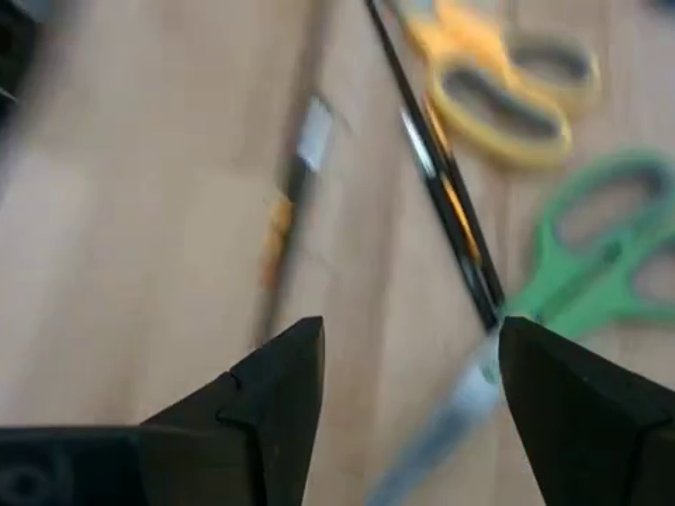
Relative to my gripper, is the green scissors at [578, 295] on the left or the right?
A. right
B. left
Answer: A.
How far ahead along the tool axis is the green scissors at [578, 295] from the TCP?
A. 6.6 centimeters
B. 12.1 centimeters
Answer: A.
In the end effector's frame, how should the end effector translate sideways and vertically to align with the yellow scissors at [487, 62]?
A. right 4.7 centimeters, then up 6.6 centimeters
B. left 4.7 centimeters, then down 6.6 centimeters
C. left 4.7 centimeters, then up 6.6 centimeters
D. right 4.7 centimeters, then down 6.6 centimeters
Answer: A.
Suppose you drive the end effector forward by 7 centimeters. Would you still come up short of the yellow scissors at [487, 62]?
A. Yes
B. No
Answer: A.
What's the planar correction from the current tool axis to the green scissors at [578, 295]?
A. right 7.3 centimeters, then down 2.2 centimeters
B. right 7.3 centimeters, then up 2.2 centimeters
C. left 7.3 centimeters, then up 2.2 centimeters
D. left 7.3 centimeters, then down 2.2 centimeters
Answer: A.
